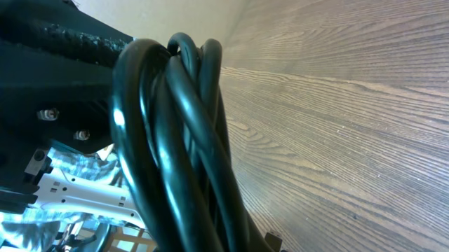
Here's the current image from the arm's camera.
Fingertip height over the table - 28 cm
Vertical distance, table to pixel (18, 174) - 36 cm
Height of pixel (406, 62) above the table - 0 cm
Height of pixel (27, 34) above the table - 37 cm
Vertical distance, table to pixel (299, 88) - 0 cm
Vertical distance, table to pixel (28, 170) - 35 cm
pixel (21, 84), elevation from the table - 36 cm
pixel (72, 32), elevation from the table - 36 cm
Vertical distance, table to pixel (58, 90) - 35 cm
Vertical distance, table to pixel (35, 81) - 36 cm
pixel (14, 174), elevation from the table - 36 cm
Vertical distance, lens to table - 34 cm
